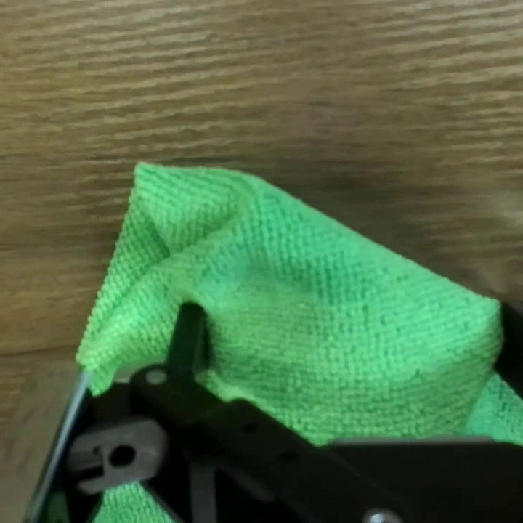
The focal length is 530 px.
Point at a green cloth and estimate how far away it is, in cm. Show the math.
Pixel: (354, 340)
Opposite edges: (110, 269), (496, 358)
Size in pixels = √((496 - 110)² + (358 - 269)²) = 396 px
Physical size ≈ 11.2 cm
Distance = focal length × physical size / size in pixels = 530 × 11.2 / 396 = 15.0 cm
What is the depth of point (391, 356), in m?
0.141
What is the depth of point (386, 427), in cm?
14.2
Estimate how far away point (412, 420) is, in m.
0.142
